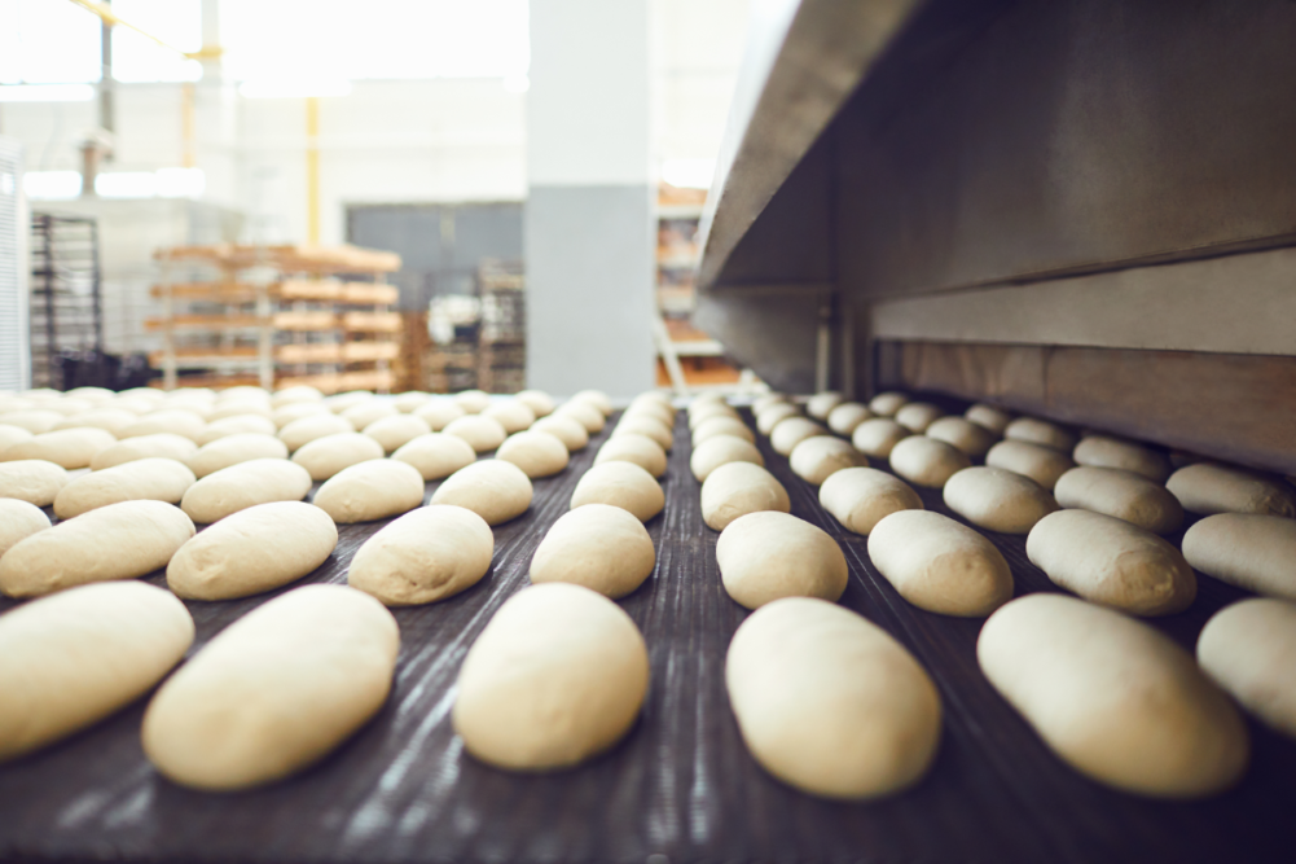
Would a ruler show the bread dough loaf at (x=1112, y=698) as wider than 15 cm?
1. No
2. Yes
1
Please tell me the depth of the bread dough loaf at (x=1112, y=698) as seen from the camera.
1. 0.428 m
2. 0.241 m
1
